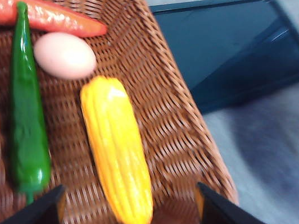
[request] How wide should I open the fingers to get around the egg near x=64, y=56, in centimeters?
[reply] 5.8cm, roughly.
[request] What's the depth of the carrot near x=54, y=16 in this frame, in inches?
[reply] 10.0in.
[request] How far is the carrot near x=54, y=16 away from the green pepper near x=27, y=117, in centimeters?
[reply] They're about 10.7cm apart.
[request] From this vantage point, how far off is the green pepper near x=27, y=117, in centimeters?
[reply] 22.3cm.
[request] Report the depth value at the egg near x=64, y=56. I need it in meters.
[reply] Somewhere near 0.242m.
